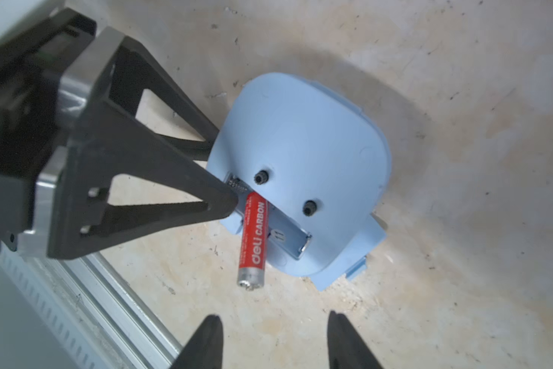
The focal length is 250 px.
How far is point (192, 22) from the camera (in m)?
0.181
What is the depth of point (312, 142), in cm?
12.4
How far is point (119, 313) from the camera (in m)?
0.252
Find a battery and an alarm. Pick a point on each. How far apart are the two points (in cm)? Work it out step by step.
Battery: pixel (254, 239), depth ≈ 12.9 cm
Alarm: pixel (302, 136), depth ≈ 12.5 cm
Difference across the image ≈ 5.4 cm
Depth difference = 12.9 - 12.5 = 0.4 cm
Total distance = sqrt(difference across the image^2 + depth difference^2) = sqrt(5.4^2 + 0.4^2) = 5.4 cm
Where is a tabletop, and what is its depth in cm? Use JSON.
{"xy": [466, 51], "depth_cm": 12.8}
